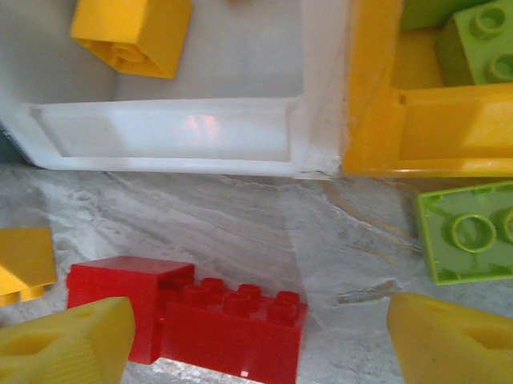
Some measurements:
Sliding the camera sideways to get the lime brick @ (465,232) out of the shot quickest, which way should it move, left or right?
left
Which way should the lime brick @ (465,232) slide to get farther from the centre of the photo, left or right?
right
Calling sorted(objects, key=lambda o: o.y) on pixel coordinates with y pointing down, which is first, the lime brick @ (465,232) or the red studded brick @ (232,328)?
the lime brick
If you cropped rows off the bottom of the photo one at a time, which of the lime brick @ (465,232) or the red studded brick @ (232,328) would disappear first?
the red studded brick
Which side of centre would the orange bin @ (373,96) appear on in a copy of this photo wrongly mirrored left-to-right twice, left or right?
right
